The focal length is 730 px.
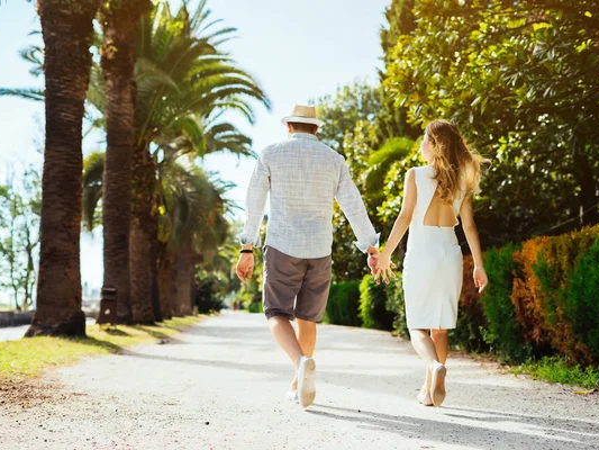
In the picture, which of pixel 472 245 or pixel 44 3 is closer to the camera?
pixel 472 245

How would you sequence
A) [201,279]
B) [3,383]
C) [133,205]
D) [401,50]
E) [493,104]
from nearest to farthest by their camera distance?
1. [3,383]
2. [493,104]
3. [401,50]
4. [133,205]
5. [201,279]

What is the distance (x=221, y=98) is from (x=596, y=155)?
44.5 ft

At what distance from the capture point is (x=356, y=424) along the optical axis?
502 cm

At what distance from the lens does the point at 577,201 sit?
1621cm

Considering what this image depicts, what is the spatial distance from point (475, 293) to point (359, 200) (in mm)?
5967

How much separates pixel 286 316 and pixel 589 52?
5.91 metres

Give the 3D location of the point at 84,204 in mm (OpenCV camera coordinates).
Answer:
(-7531, -730, 25795)

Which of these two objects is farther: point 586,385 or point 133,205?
point 133,205

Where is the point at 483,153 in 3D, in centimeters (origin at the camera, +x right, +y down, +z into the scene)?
(288, -112, 1148)

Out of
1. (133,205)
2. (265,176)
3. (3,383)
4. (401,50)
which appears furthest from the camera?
(133,205)

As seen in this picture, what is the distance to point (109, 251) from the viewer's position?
17846mm

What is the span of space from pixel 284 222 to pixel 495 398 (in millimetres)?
2614

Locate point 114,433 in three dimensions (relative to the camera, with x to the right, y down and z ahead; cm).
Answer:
(-115, 130, 457)

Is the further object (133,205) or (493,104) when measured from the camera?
(133,205)

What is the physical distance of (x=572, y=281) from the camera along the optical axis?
285 inches

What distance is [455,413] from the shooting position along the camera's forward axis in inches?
218

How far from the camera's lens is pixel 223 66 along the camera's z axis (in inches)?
894

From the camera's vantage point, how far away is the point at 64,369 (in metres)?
8.51

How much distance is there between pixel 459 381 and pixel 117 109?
503 inches

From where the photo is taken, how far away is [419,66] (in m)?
10.9

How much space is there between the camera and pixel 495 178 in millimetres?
15157

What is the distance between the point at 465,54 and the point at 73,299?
763 cm
